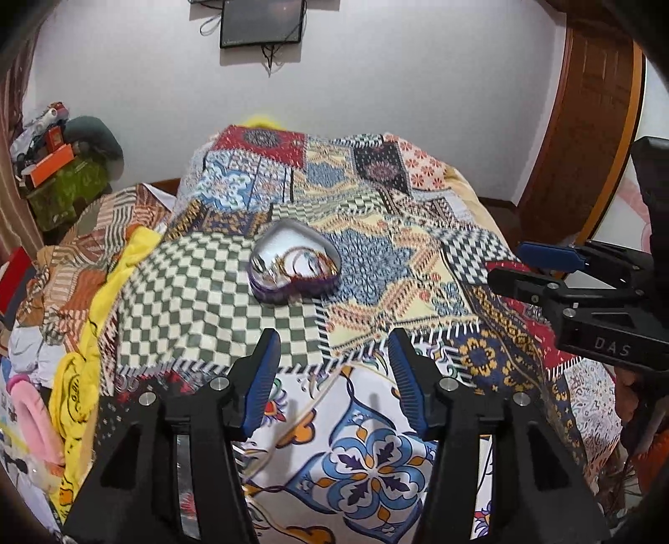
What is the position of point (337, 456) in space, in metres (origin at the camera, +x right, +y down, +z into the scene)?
(0.001, 0.125, 0.139)

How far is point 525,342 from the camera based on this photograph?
0.216m

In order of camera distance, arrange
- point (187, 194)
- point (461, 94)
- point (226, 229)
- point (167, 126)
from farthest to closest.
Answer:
point (461, 94), point (167, 126), point (187, 194), point (226, 229)

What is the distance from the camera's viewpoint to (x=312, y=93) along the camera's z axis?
1.123m

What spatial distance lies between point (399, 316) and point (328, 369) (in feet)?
0.270

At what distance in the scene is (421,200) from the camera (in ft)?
2.042

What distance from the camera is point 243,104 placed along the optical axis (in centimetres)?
108.9

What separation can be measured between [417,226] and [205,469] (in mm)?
376

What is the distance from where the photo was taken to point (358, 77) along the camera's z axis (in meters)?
1.086

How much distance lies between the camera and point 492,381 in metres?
0.182

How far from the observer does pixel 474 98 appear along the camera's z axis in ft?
3.949

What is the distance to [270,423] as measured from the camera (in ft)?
0.555

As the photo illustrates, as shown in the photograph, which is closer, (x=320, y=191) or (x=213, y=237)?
(x=213, y=237)

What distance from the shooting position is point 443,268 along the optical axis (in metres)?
0.298

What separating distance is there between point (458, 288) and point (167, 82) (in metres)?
1.551

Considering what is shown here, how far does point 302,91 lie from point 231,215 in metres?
1.097

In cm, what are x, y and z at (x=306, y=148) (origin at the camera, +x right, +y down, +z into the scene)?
(-8.1, -33.9, 66.1)

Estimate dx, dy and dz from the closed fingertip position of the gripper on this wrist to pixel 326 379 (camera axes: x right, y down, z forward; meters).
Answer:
(-0.007, 0.058, 0.073)

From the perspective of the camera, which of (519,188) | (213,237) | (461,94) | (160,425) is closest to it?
(160,425)

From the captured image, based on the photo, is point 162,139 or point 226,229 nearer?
point 226,229

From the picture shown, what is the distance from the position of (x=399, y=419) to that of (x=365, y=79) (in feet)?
4.835

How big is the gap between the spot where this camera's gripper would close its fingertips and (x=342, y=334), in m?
0.117

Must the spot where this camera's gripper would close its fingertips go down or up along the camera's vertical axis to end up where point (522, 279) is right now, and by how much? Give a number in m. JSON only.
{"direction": "up", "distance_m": 0.029}

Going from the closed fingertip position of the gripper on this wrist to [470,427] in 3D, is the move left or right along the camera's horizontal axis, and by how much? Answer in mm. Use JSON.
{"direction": "right", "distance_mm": 38}

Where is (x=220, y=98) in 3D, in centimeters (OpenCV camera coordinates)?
(-59.9, -89.3, 103.1)

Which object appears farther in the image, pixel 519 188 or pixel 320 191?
pixel 519 188
